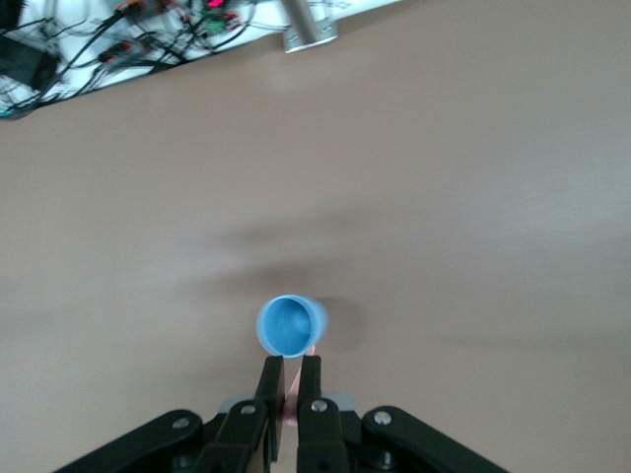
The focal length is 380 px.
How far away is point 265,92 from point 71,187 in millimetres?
421

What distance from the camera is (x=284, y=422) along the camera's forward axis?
0.474 feet

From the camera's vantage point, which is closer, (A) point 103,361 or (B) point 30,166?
(A) point 103,361

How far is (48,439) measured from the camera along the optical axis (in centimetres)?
68.3

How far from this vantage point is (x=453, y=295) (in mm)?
537

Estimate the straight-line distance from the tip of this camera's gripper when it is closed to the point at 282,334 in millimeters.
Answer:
380

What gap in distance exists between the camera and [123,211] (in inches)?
27.09

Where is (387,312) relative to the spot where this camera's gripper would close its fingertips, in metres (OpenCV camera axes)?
(0.113, 0.050, 0.393)

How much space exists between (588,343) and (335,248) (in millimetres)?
358

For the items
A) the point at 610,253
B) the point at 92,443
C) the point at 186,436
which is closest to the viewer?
the point at 186,436

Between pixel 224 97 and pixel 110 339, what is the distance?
1.543 ft

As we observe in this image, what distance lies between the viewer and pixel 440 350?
21.06 inches

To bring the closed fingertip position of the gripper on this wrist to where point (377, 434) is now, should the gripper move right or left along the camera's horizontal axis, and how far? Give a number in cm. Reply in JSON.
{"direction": "right", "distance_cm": 2.7}

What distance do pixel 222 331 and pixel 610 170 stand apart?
1.989 feet

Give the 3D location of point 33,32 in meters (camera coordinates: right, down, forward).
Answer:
(-0.537, -0.389, 0.714)

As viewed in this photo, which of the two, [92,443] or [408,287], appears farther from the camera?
[92,443]

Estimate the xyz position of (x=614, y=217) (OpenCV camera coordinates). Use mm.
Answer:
(390, -27, 496)

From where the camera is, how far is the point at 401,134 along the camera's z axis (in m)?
0.57

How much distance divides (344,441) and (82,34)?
868 mm

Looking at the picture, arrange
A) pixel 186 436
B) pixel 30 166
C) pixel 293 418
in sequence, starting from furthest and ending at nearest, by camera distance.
pixel 30 166
pixel 293 418
pixel 186 436

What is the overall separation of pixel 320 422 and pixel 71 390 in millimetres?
758

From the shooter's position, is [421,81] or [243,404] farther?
[421,81]

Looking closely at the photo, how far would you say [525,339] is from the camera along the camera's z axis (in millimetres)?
509

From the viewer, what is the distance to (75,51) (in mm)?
721

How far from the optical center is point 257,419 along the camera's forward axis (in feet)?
0.37

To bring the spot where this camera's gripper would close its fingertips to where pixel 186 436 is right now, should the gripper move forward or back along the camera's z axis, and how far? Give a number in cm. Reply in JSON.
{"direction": "back", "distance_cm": 6.0}

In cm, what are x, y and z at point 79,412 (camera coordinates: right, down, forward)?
(-42.5, 31.1, 67.2)
